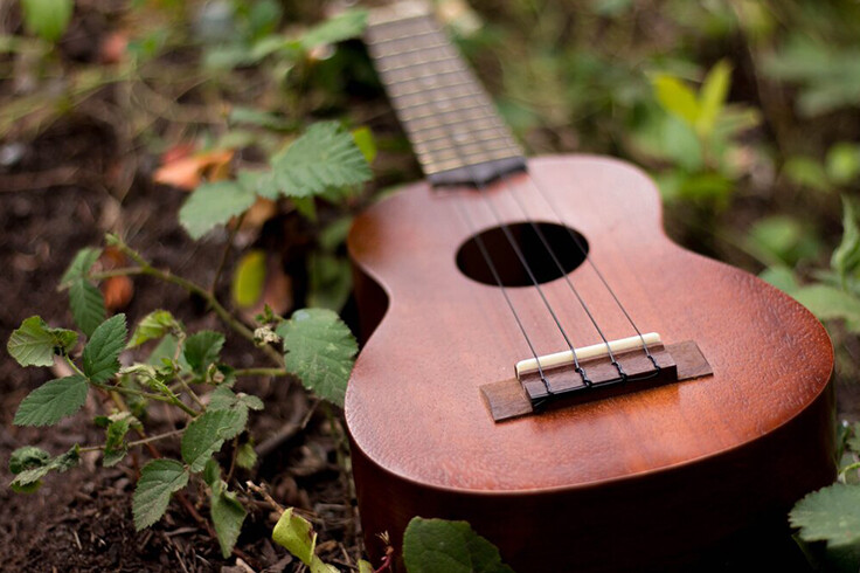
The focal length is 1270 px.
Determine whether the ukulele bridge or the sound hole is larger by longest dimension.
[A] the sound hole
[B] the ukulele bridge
B

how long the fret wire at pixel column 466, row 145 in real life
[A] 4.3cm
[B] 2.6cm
A

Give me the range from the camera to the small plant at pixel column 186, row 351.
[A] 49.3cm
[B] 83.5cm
A

